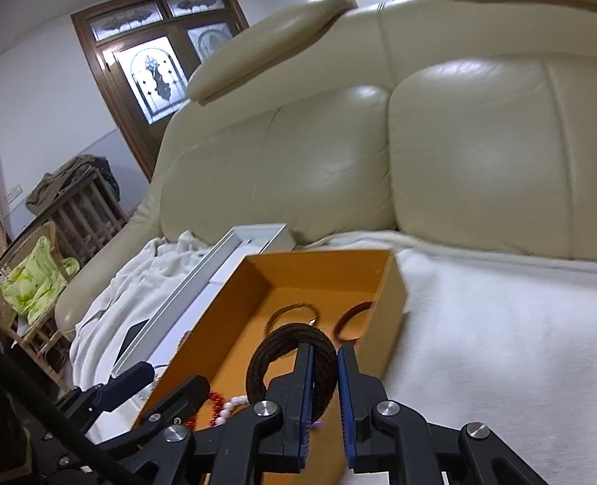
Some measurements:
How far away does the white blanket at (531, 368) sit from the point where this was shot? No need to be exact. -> Approximately 16 cm.
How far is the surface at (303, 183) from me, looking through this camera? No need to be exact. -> Approximately 47 cm.
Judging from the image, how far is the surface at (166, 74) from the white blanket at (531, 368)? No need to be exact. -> Approximately 359 cm.
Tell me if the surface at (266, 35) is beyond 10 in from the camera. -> Yes.
